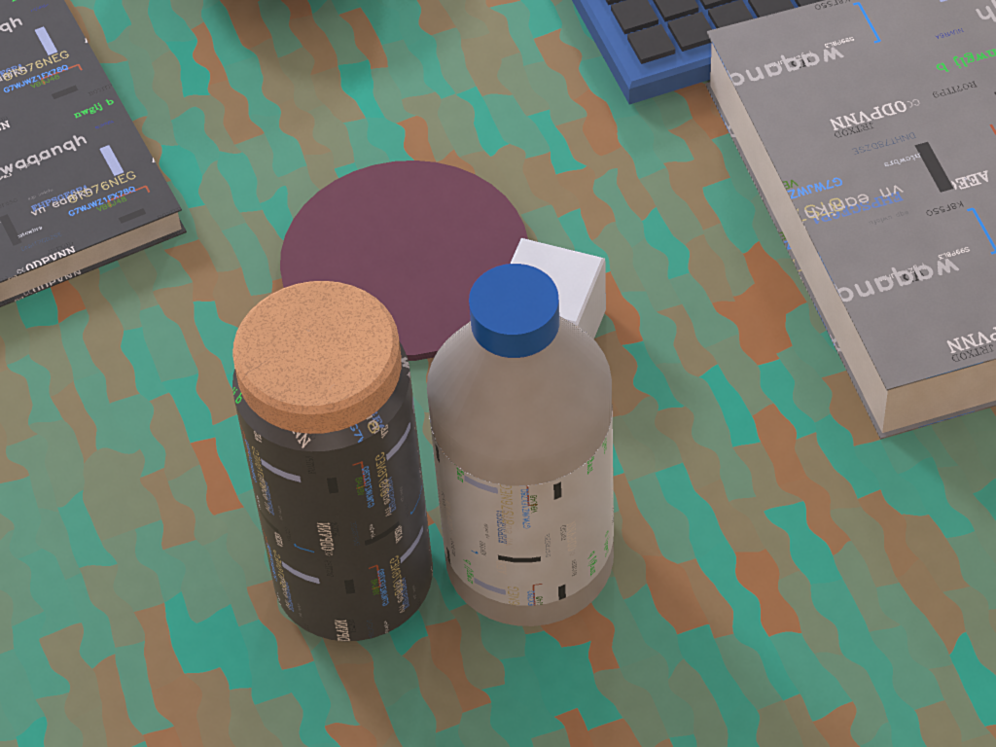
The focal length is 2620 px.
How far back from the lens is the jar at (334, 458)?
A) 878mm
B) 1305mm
A)
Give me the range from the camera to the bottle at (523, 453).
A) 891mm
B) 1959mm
A)
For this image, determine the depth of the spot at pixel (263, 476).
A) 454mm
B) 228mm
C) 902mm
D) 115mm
C)
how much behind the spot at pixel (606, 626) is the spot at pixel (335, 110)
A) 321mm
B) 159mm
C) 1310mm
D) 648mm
B)
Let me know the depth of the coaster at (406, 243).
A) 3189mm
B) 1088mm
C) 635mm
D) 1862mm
B)
